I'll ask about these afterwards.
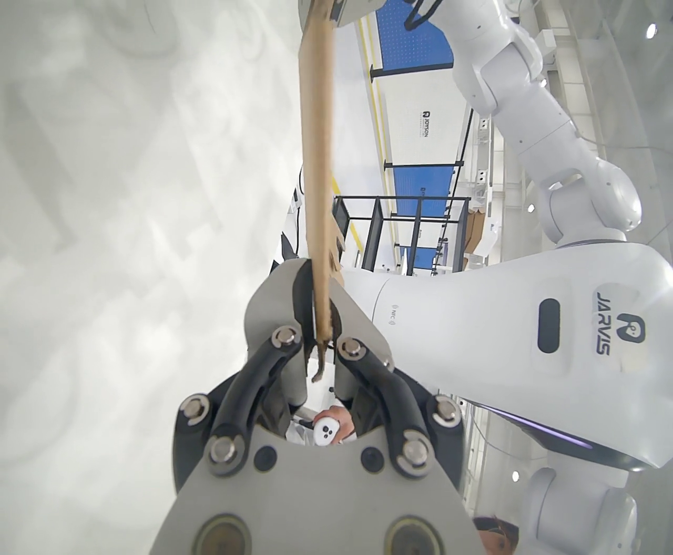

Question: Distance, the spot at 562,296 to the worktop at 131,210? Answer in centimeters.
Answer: About 48.4 centimetres

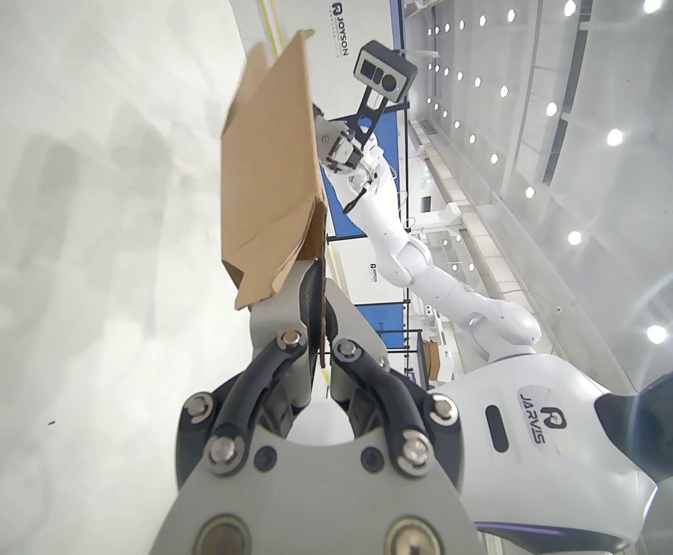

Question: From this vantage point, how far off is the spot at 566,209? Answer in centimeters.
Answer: About 358.7 centimetres

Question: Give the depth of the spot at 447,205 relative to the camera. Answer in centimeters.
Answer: About 561.0 centimetres

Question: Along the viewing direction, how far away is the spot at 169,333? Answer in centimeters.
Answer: About 27.7 centimetres

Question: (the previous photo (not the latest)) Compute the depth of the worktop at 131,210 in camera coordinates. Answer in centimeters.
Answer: About 20.4 centimetres

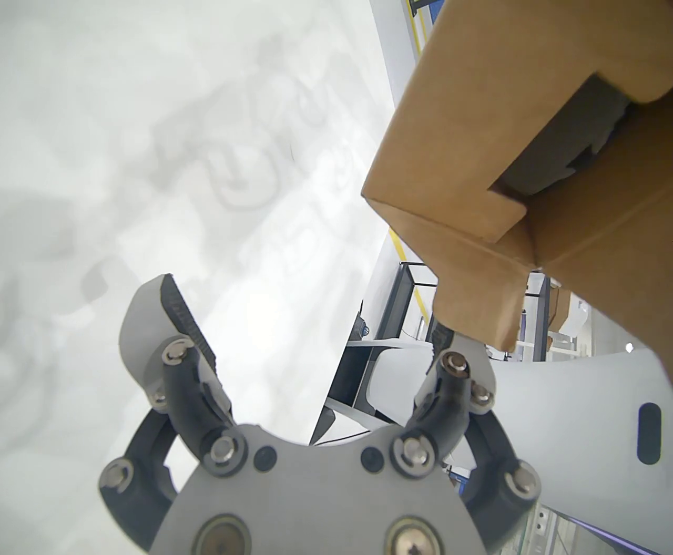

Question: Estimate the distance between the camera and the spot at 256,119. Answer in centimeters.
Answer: About 24.2 centimetres

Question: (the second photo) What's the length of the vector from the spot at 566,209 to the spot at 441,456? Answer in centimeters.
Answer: About 522.7 centimetres

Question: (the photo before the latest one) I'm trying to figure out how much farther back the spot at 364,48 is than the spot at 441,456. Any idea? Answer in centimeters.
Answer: About 20.8 centimetres

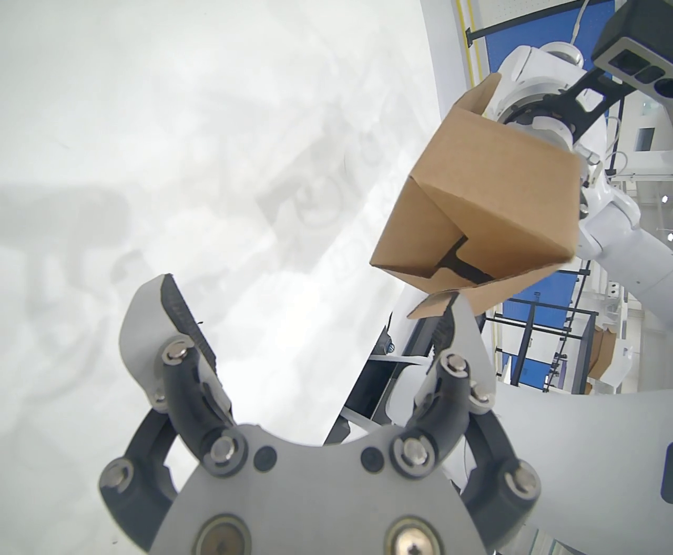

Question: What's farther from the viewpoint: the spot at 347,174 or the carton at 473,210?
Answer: The spot at 347,174

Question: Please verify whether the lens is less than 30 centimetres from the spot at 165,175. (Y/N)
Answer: Y

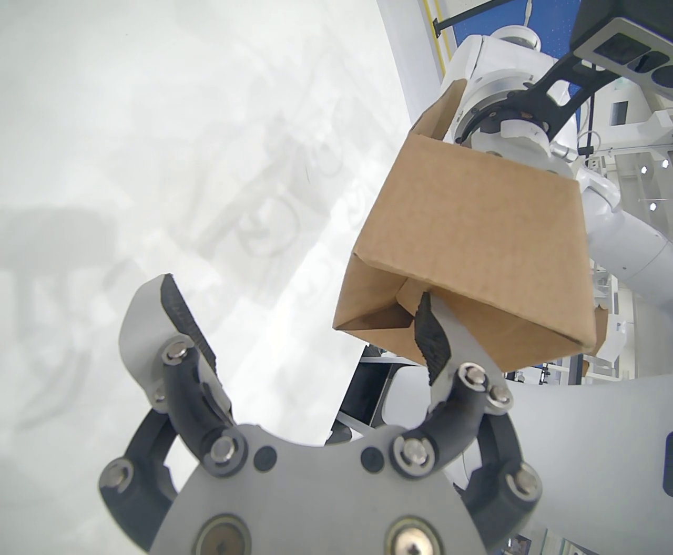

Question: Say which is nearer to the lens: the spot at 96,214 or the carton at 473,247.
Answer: The carton at 473,247

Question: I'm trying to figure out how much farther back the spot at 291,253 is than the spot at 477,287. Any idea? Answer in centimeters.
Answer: About 22.0 centimetres

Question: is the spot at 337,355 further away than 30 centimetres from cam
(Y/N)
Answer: Y

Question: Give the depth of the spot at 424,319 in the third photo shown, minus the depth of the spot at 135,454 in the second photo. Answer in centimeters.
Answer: 287.1 centimetres

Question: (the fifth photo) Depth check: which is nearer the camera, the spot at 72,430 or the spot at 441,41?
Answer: The spot at 72,430

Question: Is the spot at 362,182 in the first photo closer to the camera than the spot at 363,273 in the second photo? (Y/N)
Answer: Y

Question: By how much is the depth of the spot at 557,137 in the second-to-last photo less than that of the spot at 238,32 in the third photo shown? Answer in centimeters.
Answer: 3.3 centimetres

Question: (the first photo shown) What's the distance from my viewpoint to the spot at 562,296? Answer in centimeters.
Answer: About 30.5 centimetres

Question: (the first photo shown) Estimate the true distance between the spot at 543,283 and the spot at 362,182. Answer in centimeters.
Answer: About 289.3 centimetres

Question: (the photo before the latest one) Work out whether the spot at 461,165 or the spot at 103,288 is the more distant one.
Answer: The spot at 103,288

